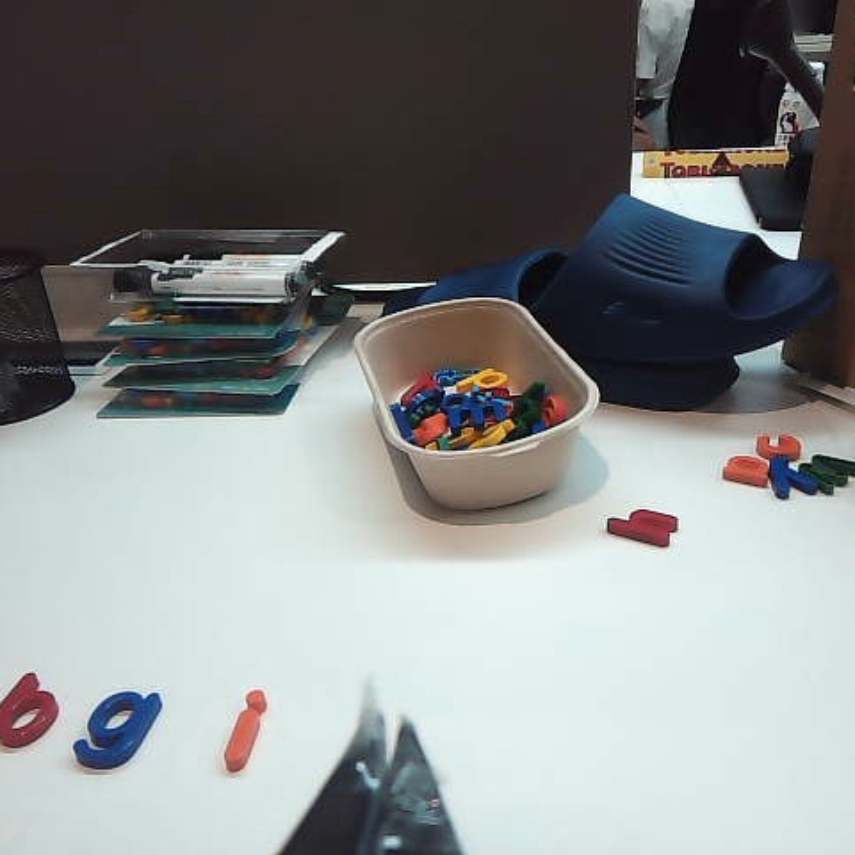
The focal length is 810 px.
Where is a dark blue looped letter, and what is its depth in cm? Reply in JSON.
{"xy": [114, 729], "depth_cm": 30.2}
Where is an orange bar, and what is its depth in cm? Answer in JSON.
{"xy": [243, 732], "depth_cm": 29.9}
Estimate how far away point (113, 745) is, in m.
0.297
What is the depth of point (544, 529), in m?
0.411
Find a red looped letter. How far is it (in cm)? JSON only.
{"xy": [16, 709], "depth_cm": 31.5}
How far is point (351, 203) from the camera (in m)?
0.690
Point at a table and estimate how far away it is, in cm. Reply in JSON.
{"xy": [635, 713], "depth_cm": 30.3}
